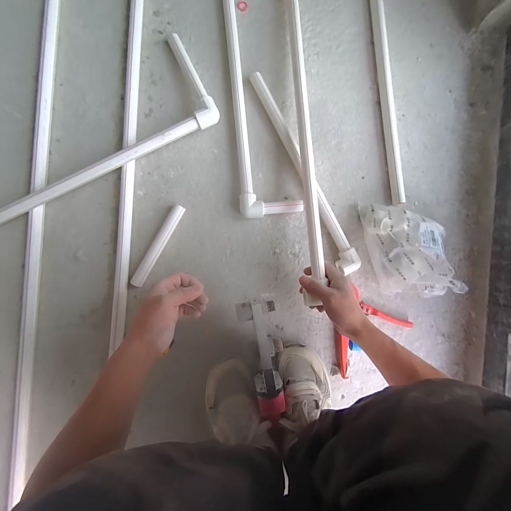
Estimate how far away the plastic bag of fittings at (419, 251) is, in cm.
49.8
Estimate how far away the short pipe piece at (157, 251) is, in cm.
51.7
